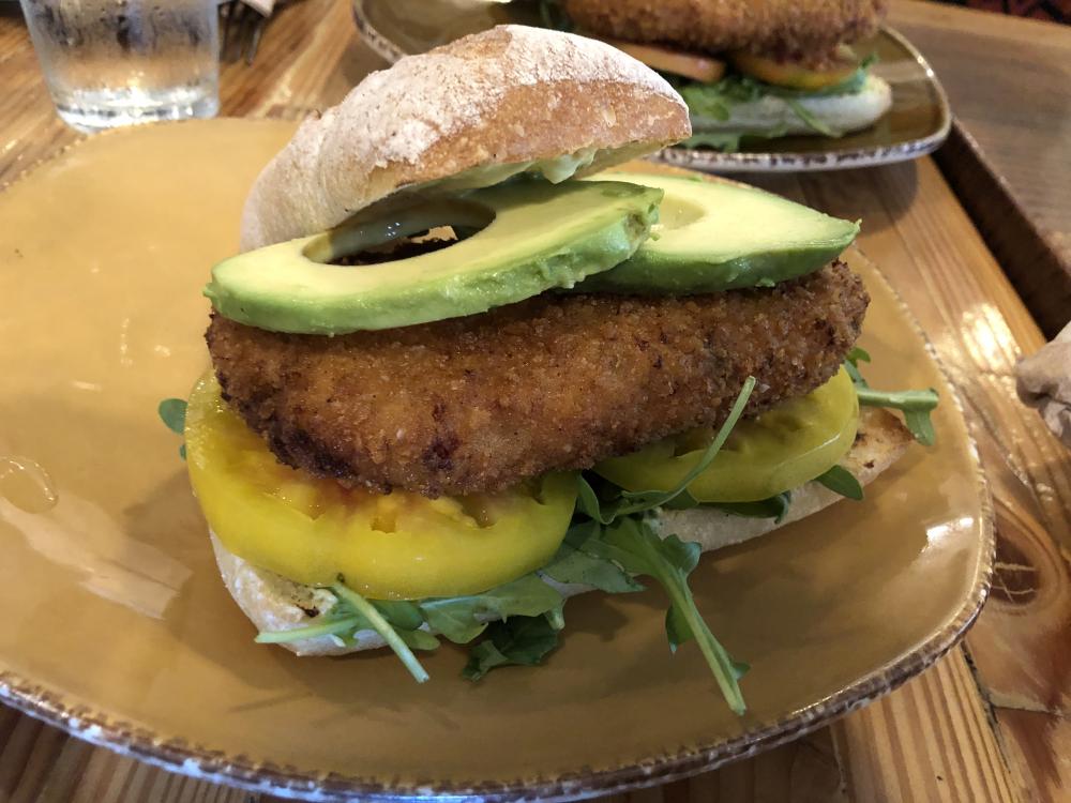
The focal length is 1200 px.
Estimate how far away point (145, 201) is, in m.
0.33
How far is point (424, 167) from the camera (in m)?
0.22
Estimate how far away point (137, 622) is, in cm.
23.0
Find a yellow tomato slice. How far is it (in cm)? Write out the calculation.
Position in the image: (365, 519)
Edges: (192, 481), (548, 558)
Size in the image = sqrt((548 - 192)**2 + (558 - 481)**2) = 364 px
Actual size ~ 7.1 cm
Distance = focal length * actual size / size in the image = 1200 * 7.1 / 364 = 23.4 cm
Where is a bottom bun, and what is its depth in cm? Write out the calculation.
Position in the image: (687, 525)
Edges: (247, 616), (906, 444)
Size in the image = sqrt((906 - 247)**2 + (616 - 444)**2) = 681 px
Actual size ~ 15.1 cm
Distance = focal length * actual size / size in the image = 1200 * 15.1 / 681 = 26.6 cm
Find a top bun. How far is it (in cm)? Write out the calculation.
Position in the image: (463, 127)
Edges: (254, 185), (659, 76)
Size in the image = sqrt((659 - 254)**2 + (185 - 76)**2) = 419 px
Actual size ~ 8.2 cm
Distance = focal length * actual size / size in the image = 1200 * 8.2 / 419 = 23.5 cm
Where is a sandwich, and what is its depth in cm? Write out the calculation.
Position in the image: (515, 363)
Edges: (189, 438), (858, 283)
Size in the image = sqrt((858 - 189)**2 + (438 - 283)**2) = 687 px
Actual size ~ 13.7 cm
Distance = focal length * actual size / size in the image = 1200 * 13.7 / 687 = 23.9 cm
